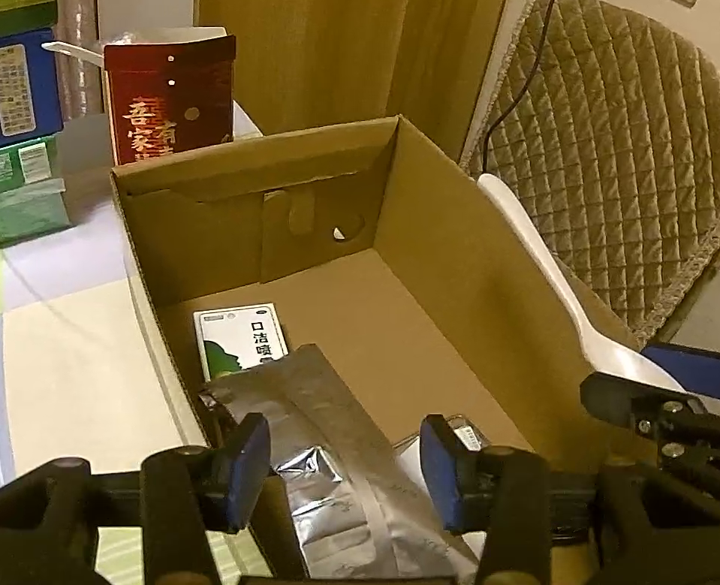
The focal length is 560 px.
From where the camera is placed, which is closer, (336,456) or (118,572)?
(336,456)

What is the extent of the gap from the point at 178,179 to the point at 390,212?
6.91 inches

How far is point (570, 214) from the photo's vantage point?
28.81 inches

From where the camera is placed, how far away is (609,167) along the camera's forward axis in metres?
0.664

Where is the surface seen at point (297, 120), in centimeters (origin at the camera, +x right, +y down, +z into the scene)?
(-8.6, -23.8, 74.8)

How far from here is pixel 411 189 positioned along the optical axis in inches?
15.93

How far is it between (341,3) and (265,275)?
0.427m

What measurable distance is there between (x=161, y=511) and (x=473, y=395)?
335 millimetres

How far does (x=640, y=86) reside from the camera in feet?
1.971

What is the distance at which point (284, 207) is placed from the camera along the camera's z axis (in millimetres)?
387

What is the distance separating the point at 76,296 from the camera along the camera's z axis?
0.393 meters

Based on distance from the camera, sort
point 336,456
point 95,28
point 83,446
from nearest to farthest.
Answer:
point 336,456, point 83,446, point 95,28

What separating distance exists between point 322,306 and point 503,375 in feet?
0.472

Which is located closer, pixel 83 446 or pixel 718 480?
pixel 718 480

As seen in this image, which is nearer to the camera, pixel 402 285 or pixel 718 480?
pixel 718 480

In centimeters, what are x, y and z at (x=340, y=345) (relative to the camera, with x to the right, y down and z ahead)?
(-1.4, 3.8, 40.3)

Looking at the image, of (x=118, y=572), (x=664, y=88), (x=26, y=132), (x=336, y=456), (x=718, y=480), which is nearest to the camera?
(x=718, y=480)

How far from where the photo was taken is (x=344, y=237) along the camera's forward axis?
1.474 ft

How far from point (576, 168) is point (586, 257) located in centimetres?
12.1

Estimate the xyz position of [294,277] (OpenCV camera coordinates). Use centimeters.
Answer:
(-5.1, -1.2, 44.0)

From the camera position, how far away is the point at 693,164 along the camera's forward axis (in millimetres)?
561

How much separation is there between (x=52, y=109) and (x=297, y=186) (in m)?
0.201

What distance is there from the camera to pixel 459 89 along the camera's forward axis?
879 millimetres
